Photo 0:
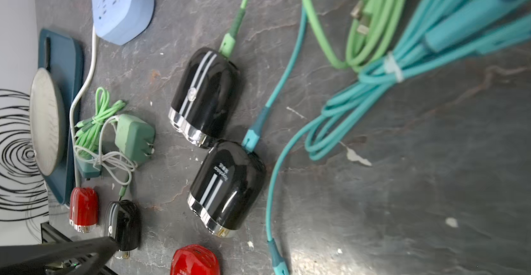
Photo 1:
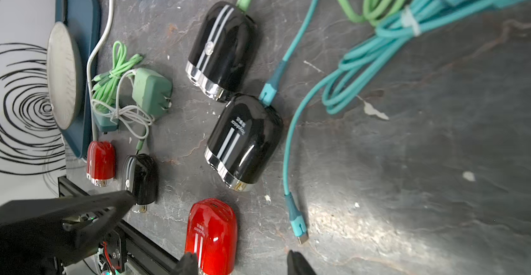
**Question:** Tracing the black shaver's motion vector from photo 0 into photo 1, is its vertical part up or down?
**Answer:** Up.

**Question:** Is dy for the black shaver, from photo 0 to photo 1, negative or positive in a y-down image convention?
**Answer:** Negative.

